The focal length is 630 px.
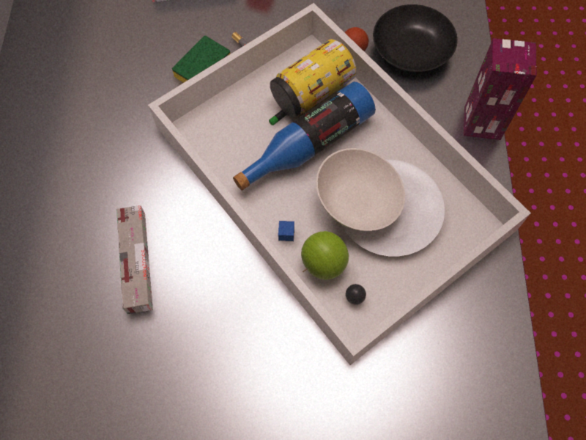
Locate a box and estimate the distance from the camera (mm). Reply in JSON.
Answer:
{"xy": [134, 259], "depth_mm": 1098}

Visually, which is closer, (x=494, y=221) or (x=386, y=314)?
(x=386, y=314)

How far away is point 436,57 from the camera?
1303 millimetres

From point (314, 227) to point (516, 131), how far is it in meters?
1.231

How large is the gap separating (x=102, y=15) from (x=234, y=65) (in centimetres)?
35.6

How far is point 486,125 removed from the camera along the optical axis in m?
1.190

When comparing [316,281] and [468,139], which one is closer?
[316,281]

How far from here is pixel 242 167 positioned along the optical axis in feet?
3.962

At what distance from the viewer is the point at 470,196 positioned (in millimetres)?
1177

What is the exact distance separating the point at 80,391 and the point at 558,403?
1323mm

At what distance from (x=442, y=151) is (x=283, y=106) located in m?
0.317

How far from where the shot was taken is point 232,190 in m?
1.188

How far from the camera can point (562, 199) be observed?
78.99 inches

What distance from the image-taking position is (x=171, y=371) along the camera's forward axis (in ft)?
3.456

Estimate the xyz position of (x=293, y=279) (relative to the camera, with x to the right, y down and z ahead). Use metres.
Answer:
(0.001, 0.099, 1.038)

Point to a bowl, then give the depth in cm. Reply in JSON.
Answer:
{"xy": [414, 37], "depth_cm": 133.0}

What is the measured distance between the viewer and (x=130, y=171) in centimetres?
121.0

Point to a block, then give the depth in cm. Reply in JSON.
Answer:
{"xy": [286, 231], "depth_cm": 112.2}

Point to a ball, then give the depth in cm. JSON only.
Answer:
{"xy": [355, 294], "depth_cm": 106.6}

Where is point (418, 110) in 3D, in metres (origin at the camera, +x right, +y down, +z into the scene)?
(0.235, -0.205, 1.171)

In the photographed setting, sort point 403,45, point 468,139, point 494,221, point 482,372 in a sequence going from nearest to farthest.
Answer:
point 482,372, point 494,221, point 468,139, point 403,45
